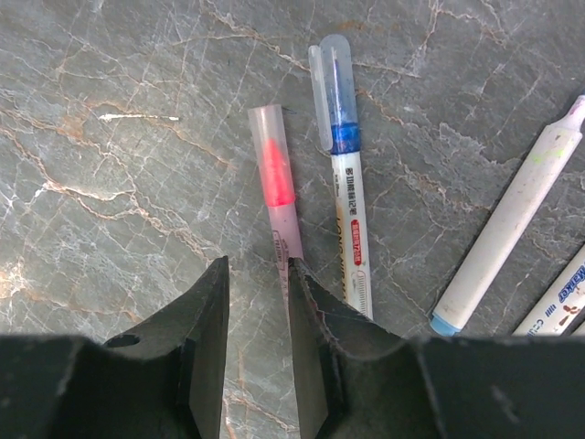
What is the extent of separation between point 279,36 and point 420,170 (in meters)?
0.077

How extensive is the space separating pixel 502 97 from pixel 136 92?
0.144 metres

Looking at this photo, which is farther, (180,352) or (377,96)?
(377,96)

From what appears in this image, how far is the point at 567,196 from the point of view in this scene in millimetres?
167

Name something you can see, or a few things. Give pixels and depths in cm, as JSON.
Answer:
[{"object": "pink pen", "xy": [278, 197], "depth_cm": 15.6}, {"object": "blue pen", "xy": [346, 174], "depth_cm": 15.3}]

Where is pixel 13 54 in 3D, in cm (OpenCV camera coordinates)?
(-11.4, -6.8, 15.2)

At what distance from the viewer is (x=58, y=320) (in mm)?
178

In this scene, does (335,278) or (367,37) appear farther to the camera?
(335,278)

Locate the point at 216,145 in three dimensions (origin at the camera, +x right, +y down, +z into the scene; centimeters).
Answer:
(-3.2, -3.0, 16.1)

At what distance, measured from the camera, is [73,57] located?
0.502 feet

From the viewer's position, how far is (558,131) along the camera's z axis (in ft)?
0.502

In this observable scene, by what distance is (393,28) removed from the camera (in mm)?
152

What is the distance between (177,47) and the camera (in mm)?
153

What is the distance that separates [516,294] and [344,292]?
0.243 ft

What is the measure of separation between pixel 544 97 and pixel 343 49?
80mm

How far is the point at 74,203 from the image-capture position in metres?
0.166

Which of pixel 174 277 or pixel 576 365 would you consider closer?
pixel 576 365

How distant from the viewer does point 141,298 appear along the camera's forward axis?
0.176 m
